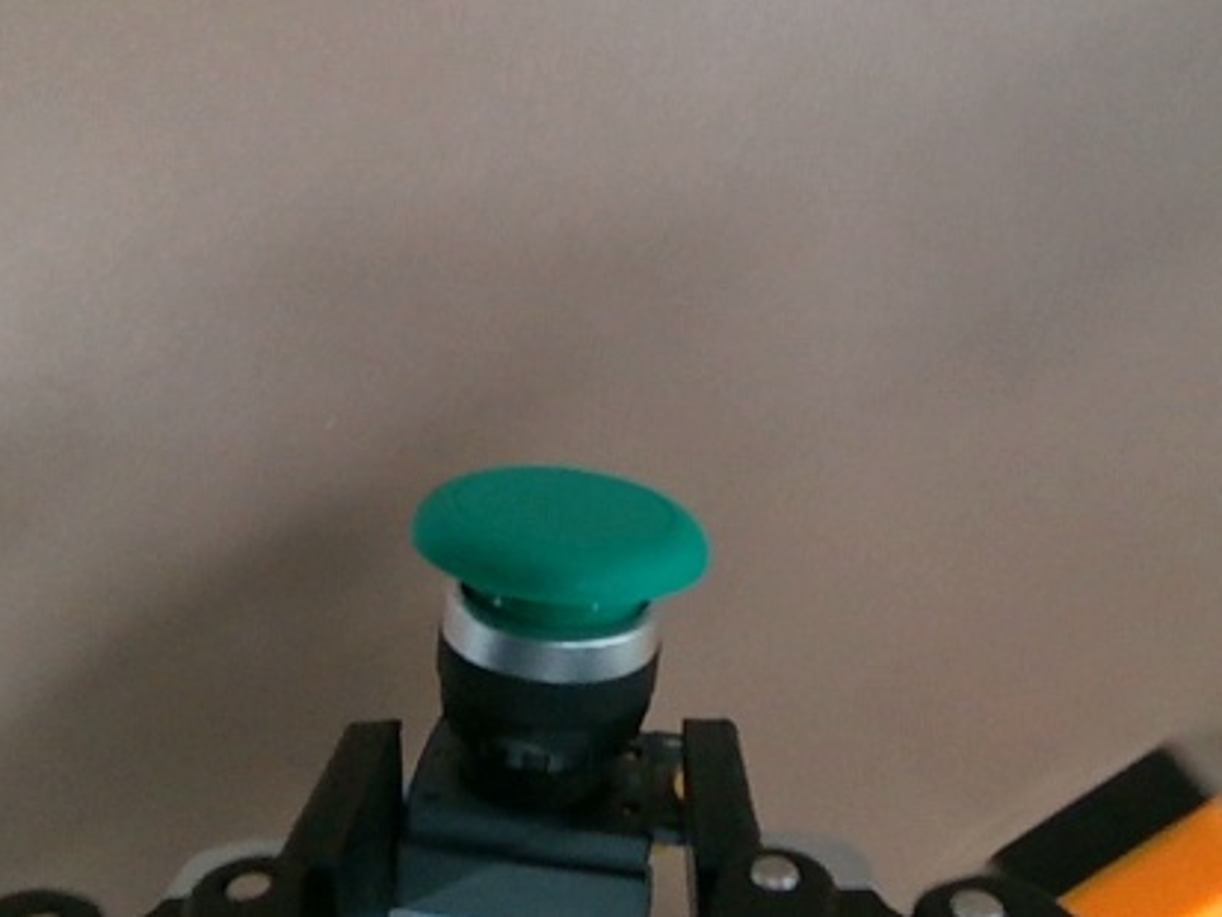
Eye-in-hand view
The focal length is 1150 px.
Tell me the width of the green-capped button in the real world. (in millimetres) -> roughly 36 mm
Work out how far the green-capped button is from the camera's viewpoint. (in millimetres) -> roughly 139 mm
